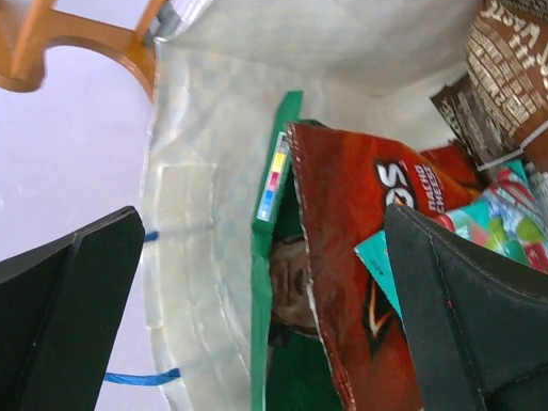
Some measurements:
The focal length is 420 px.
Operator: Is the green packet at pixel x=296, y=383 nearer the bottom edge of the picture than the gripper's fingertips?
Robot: yes
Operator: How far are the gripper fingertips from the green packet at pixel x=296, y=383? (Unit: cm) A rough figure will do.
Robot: 14 cm
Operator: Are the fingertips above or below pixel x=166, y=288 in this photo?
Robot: above
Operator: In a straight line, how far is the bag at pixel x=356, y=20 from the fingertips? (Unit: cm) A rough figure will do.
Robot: 14 cm
